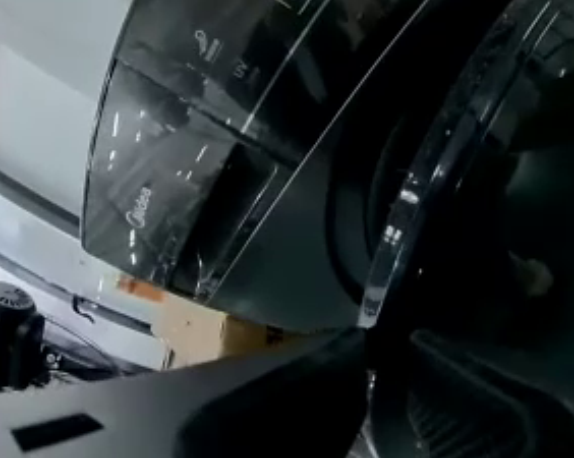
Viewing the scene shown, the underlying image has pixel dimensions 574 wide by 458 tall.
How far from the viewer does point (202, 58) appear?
0.159 m

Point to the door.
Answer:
[544,135]

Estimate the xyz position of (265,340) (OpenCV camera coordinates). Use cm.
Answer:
(-9.5, 44.0, 124.1)

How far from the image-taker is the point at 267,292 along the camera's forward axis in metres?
0.303

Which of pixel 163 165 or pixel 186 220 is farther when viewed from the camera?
pixel 186 220

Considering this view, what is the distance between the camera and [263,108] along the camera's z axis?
175mm

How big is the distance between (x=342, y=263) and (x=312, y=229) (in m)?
0.051

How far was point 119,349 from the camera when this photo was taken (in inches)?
99.70

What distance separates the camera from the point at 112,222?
257mm

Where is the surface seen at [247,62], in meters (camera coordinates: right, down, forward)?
(-0.026, -0.089, 0.157)

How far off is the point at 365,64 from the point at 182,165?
0.135 meters

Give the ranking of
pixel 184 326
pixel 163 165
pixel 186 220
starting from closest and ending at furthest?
pixel 163 165, pixel 186 220, pixel 184 326

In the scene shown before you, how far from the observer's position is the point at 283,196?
220 mm

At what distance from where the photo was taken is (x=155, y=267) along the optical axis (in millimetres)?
292

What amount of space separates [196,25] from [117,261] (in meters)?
0.225

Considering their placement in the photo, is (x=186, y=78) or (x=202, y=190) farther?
(x=202, y=190)

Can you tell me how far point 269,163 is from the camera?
0.660ft

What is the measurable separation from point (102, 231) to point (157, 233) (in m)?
0.054
